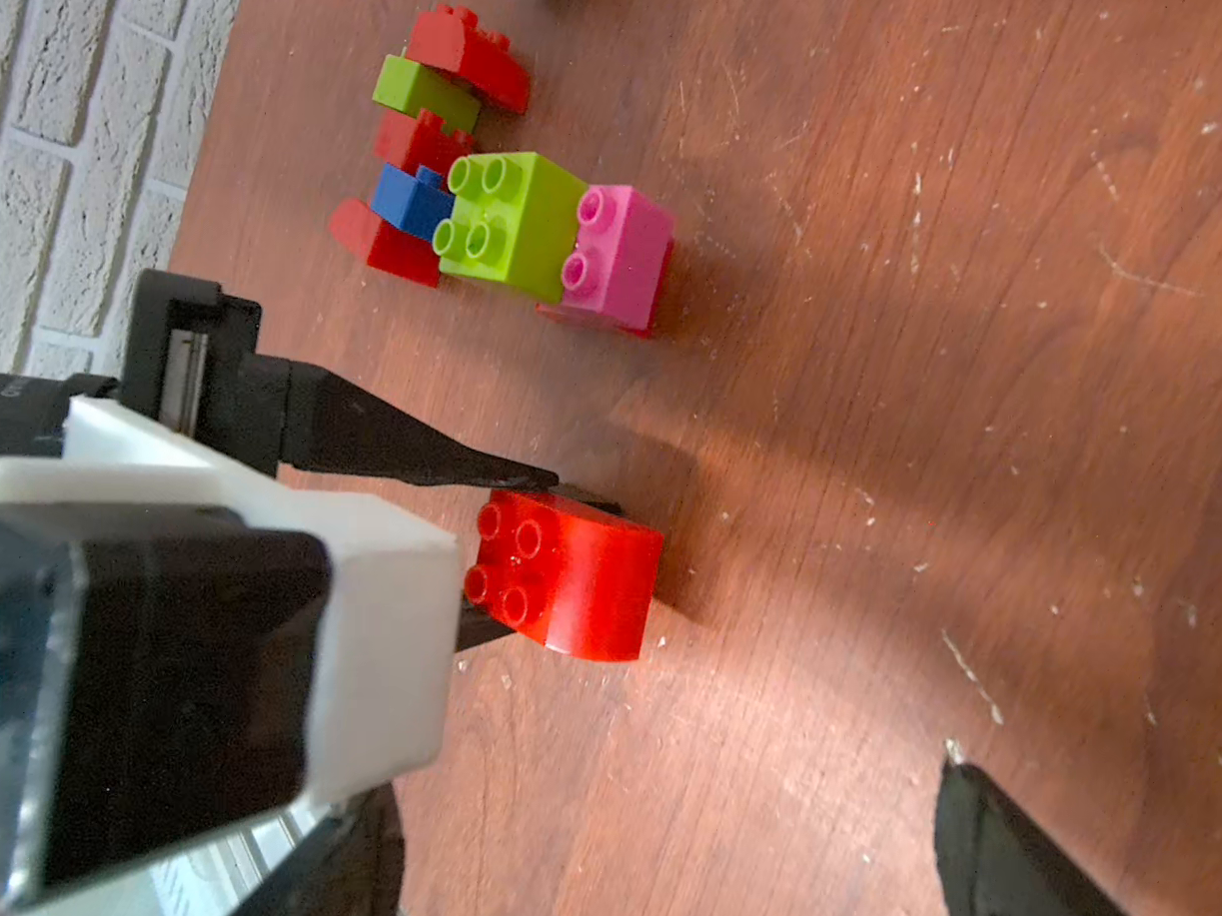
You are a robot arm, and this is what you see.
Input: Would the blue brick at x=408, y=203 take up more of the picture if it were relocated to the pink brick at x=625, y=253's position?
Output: yes
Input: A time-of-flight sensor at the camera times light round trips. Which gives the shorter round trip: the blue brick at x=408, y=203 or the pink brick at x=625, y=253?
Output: the pink brick
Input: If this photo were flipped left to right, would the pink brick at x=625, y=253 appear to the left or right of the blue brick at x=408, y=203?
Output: left
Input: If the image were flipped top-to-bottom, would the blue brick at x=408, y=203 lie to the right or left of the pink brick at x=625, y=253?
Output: left
